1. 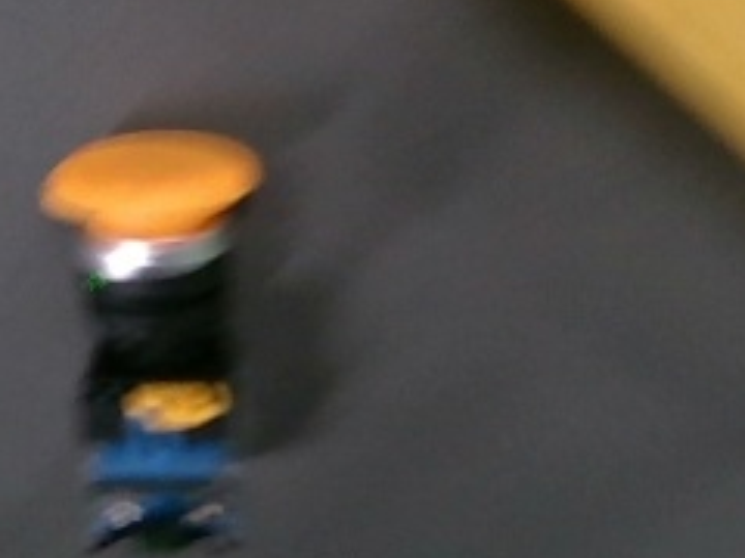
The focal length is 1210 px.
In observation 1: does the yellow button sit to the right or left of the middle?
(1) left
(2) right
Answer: (1) left
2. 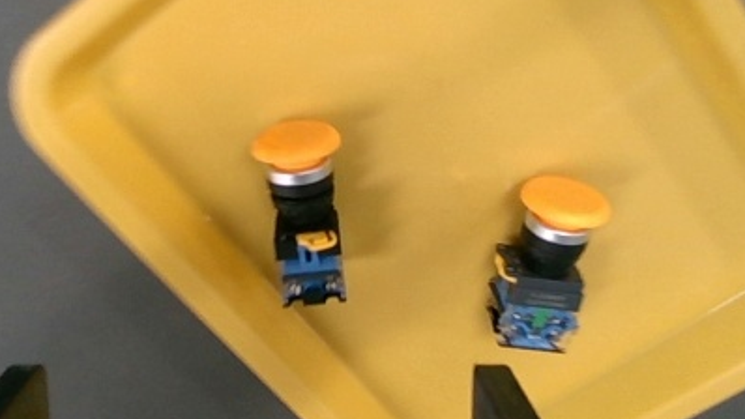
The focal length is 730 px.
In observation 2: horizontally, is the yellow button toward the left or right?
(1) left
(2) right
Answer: (2) right
